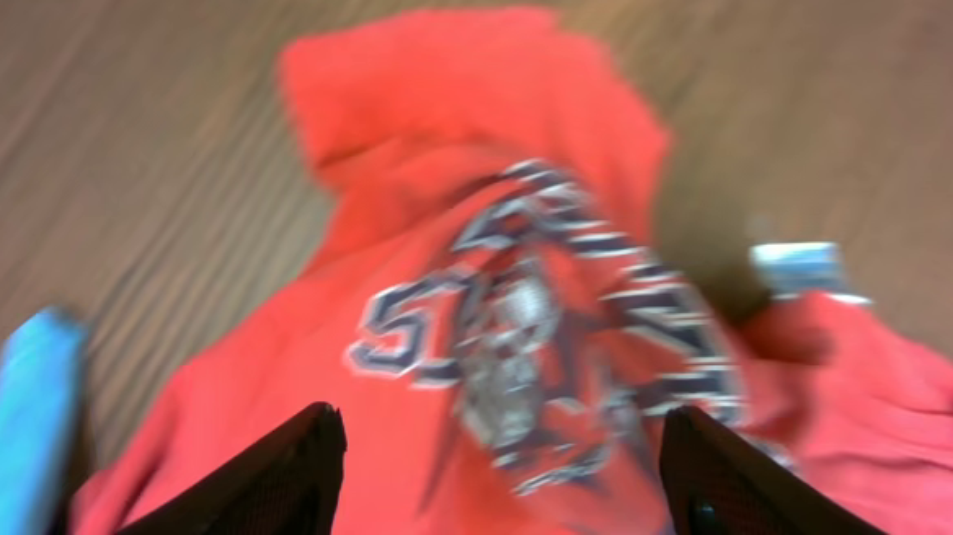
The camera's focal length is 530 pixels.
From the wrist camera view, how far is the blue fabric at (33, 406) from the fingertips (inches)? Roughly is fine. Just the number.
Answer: 10
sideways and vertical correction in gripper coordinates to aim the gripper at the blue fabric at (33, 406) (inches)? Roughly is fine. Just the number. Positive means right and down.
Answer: (-9, 4)
